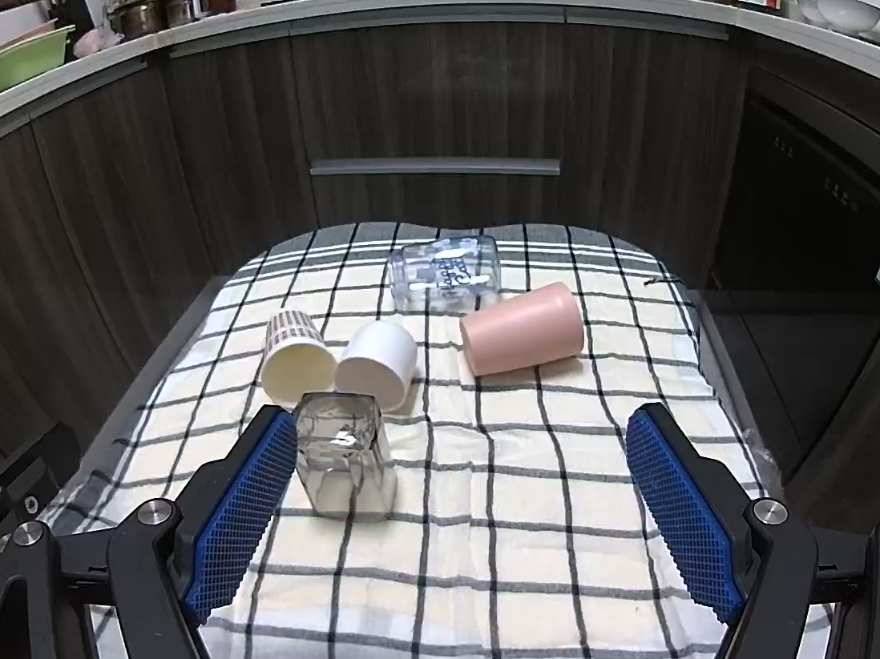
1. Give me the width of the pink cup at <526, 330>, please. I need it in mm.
about 66 mm
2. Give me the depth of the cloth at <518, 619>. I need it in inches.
about 10.7 in
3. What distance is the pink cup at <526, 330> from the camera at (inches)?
about 17.5 in
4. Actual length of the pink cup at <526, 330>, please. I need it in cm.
about 11.1 cm
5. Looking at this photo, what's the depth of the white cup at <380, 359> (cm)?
about 40.5 cm
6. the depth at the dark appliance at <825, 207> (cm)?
about 61.0 cm
